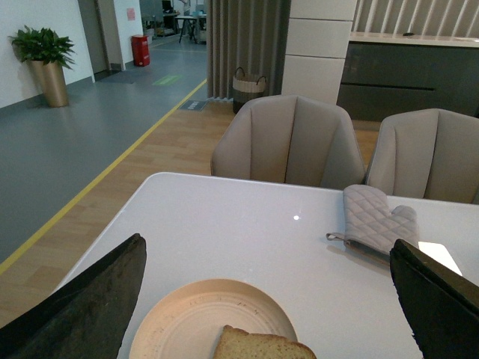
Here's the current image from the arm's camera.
[INFO] the bread from gripper fingertips: 0.353 metres
[INFO] remaining stroke from the fingertips to the plate at pixel column 182, row 328: 0.193 metres
[INFO] lateral correction for the plate at pixel column 182, row 328: Left 0.092 metres
[INFO] tool-frame up/down offset to the plate at pixel column 182, row 328: Down 0.333 metres
